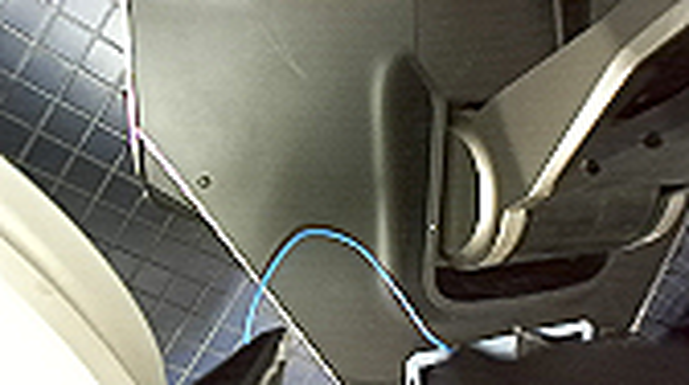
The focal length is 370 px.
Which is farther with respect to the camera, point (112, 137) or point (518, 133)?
point (112, 137)

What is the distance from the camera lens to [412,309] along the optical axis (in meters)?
0.333

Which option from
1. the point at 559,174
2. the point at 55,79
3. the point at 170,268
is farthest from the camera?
the point at 170,268

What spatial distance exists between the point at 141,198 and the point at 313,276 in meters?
0.382

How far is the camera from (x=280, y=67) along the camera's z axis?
0.939 ft

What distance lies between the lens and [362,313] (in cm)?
32.2

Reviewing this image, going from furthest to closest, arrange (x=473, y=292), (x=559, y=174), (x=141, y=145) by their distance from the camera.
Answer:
(x=473, y=292) → (x=141, y=145) → (x=559, y=174)

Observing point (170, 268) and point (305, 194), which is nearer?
point (305, 194)

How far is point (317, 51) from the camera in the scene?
293mm

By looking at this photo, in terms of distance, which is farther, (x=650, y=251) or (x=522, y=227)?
(x=650, y=251)

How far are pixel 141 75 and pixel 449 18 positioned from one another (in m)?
0.277

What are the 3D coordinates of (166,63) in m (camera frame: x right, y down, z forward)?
(-0.124, -0.100, 0.264)

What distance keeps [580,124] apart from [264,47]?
0.723ft

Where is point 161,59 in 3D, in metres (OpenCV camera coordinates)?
(-0.127, -0.103, 0.263)

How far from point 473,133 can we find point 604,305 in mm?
289

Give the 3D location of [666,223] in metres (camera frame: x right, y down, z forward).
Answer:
(0.260, 0.017, 0.290)

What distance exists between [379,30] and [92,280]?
0.269 meters

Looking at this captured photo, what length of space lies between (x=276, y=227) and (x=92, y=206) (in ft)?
1.300

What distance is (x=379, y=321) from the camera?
1.076 feet

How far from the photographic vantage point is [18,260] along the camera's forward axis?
159 millimetres

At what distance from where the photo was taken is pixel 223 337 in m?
0.641

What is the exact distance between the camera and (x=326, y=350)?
1.031ft

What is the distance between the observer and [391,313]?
331mm
